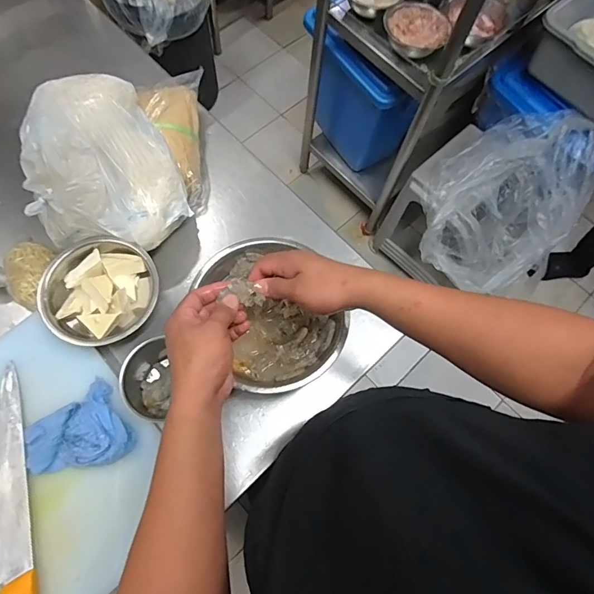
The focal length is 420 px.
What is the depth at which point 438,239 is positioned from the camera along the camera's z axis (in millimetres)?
1330

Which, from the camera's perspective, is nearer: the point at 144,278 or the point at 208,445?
the point at 208,445

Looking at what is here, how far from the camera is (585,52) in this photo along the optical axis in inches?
43.44

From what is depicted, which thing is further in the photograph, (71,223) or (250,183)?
(250,183)

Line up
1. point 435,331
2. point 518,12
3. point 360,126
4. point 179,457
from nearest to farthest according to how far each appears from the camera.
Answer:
point 179,457 → point 435,331 → point 518,12 → point 360,126

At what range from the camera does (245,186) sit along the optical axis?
2.661ft

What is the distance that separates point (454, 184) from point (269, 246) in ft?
2.80

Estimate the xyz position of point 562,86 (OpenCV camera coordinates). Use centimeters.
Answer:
(77.7, -61.7, 121.7)

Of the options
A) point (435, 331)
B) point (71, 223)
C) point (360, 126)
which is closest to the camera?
point (435, 331)

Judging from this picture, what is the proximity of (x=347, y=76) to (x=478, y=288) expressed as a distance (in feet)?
2.56

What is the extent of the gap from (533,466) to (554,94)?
139.9 centimetres

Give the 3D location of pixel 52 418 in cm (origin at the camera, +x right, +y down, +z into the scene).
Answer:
(-34.4, 17.1, 59.0)

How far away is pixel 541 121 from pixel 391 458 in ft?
4.34

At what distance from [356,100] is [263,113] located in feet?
2.52

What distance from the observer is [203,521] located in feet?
1.22

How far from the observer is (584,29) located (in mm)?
1213

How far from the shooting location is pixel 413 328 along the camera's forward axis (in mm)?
459

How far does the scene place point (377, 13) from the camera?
3.599 feet

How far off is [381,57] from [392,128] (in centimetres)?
28.4

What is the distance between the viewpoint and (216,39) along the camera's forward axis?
1.95 meters

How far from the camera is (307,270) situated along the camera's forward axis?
1.551 feet

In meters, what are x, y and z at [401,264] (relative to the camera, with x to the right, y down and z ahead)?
(0.405, -0.127, 1.606)

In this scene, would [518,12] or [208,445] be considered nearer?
[208,445]
